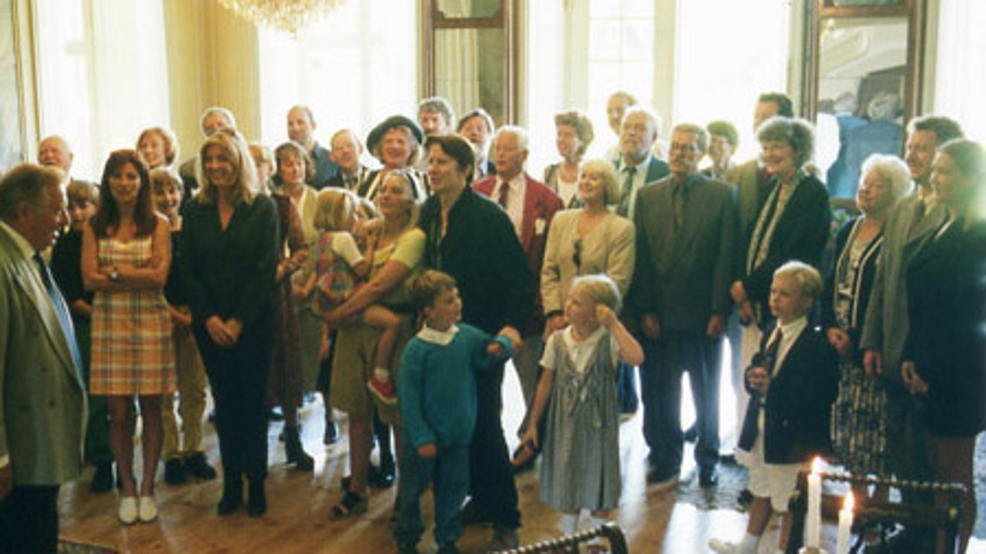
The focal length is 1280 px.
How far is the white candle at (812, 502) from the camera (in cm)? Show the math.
Endpoints: (815, 457), (811, 548)
Real span ≈ 16.2 cm
Apparent span = √((815 − 811)² + (548 − 457)²) = 91 px
Distance from the camera = focal length × real span / apparent span = 1280 × 16.2 / 91 = 227.9 cm
